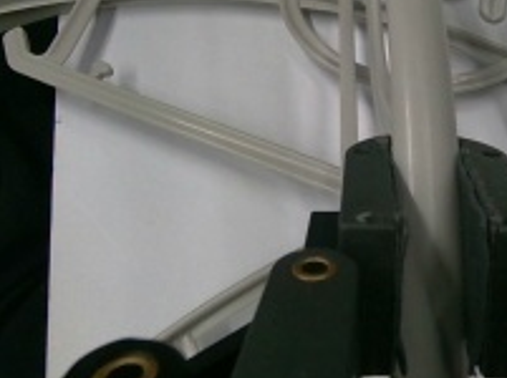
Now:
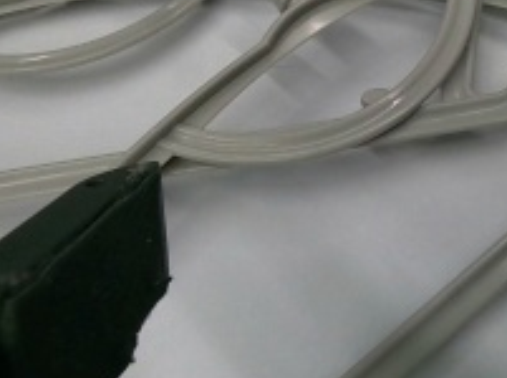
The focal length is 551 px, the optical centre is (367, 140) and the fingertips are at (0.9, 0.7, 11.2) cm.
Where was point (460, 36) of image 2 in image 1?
out of view
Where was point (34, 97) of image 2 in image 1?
[336, 93]
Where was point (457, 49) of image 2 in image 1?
out of view
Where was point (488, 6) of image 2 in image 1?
out of view
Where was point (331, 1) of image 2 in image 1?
out of view
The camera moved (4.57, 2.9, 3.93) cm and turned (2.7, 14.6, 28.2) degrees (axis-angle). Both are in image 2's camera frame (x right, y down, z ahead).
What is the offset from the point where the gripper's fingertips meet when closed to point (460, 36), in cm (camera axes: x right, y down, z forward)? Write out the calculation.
Match in image 1: out of view, so can't triangulate
Depth ≈ 17.8 cm
Right of the camera = (x − centre x) × depth / focal length = (460 − 367) × 17.8 / 551 = 3.0 cm
Down from the camera = (y − centre y) × depth / focal length = (36 − 140) × 17.8 / 551 = -3.4 cm
Offset = (right, down, depth) − fingertips = (3.0, -3.4, 17.8) − (0.9, 0.7, 11.2) = (2.1, -4.1, 6.6) cm
Between the fingers? no
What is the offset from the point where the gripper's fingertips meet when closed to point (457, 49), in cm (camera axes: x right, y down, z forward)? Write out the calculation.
Match in image 1: out of view, so can't triangulate
Depth ≈ 17.6 cm
Right of the camera = (x − centre x) × depth / focal length = (457 − 367) × 17.6 / 551 = 2.9 cm
Down from the camera = (y − centre y) × depth / focal length = (49 − 140) × 17.6 / 551 = -2.9 cm
Offset = (right, down, depth) − fingertips = (2.9, -2.9, 17.6) − (0.9, 0.7, 11.2) = (2.0, -3.6, 6.4) cm
Between the fingers? no
